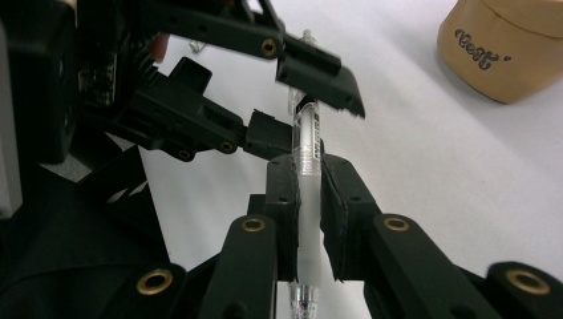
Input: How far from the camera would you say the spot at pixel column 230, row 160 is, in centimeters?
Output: 22.3 cm
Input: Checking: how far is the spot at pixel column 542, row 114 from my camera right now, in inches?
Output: 7.4 in
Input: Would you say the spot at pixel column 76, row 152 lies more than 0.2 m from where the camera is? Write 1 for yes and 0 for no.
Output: 1
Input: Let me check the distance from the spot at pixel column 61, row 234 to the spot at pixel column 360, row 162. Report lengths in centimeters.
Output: 23.4 cm
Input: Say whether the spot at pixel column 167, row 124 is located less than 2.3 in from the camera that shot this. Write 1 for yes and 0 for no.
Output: 0
